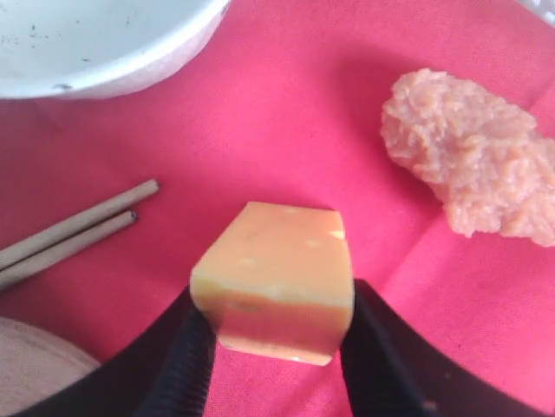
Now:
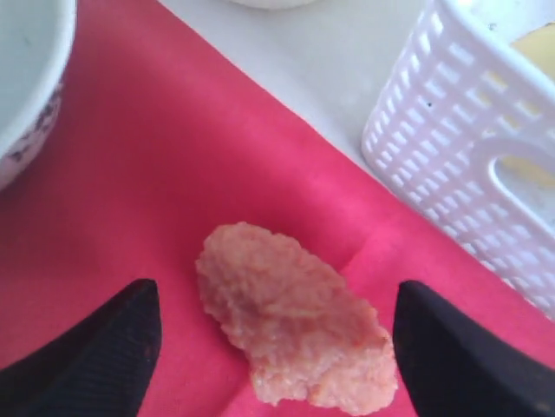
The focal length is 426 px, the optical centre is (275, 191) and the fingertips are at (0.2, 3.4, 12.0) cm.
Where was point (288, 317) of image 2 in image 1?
[490, 148]
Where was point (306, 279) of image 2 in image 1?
[500, 116]
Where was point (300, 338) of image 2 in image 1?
[504, 165]
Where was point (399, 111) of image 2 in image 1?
out of view
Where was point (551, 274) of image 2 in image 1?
out of view
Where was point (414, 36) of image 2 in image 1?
out of view
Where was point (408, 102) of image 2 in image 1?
out of view
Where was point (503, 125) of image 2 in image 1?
out of view
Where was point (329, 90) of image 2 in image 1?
out of view
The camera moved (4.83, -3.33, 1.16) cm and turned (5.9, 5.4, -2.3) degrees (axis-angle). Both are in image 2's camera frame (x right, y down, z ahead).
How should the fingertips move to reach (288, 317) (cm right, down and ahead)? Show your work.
In image 1: (490, 148)
Lens distortion: small
With the camera's turn undone = (490, 148) rotated by (-5.9, -5.4, 2.3) degrees = (442, 200)
Parallax in x = 442 - 288 = 154 px
Pixels from centre = 442 - 275 = 167 px
Depth = (focal length * move right - pixels from centre * move ahead) / parallax = (426 * 4.83 - 167 * 1.16) / 154 = (2057.58 - 193.72) / 154 = 1863.86 / 154 = 12.1 cm
Right of the camera = (x - centre x) * depth / focal length = (288 - 275) * 12.1 / 426 = 0.4 cm
Down from the camera = (y - centre y) * depth / focal length = (317 - 191) * 12.1 / 426 = 3.6 cm
Offset = (right, down, depth) - fingertips = (0.4, 3.6, 12.1) - (0.2, 3.4, 12.0) = (0.2, 0.2, 0.1) cm
Between the fingers? yes
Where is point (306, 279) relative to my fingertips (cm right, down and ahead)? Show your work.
In image 1: (500, 116)
Lens distortion: small
With the camera's turn undone = (500, 116) rotated by (-5.9, -5.4, 2.3) degrees = (451, 171)
Parallax in x = 451 - 306 = 145 px
Pixels from centre = 451 - 275 = 176 px
Depth = (focal length * move right - pixels from centre * move ahead) / parallax = (426 * 4.83 - 176 * 1.16) / 145 = (2057.58 - 204.16) / 145 = 1853.42 / 145 = 12.8 cm
Right of the camera = (x - centre x) * depth / focal length = (306 - 275) * 12.8 / 426 = 0.9 cm
Down from the camera = (y - centre y) * depth / focal length = (279 - 191) * 12.8 / 426 = 2.6 cm
Offset = (right, down, depth) - fingertips = (0.9, 2.6, 12.8) - (0.2, 3.4, 12.0) = (0.7, -0.8, 0.8) cm
Between the fingers? maybe
